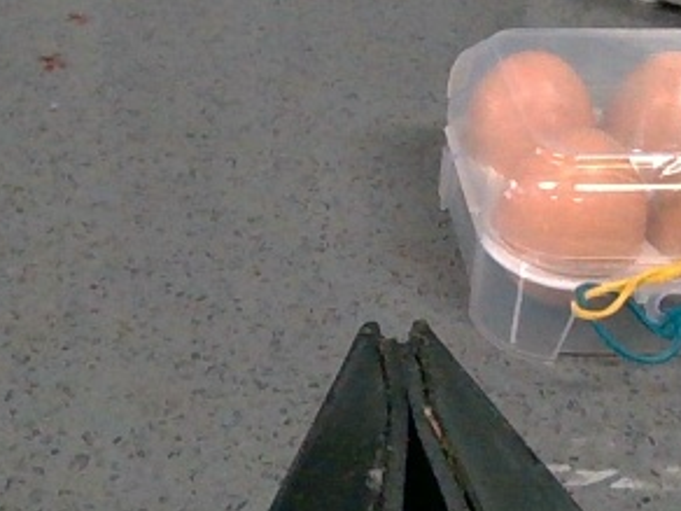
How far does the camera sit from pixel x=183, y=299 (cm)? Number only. 28.0
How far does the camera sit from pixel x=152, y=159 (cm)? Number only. 34.2
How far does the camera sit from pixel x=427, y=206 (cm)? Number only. 33.0
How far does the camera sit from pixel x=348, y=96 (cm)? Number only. 39.2
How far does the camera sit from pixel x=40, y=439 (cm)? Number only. 23.5
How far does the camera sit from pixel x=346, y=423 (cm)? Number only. 8.3
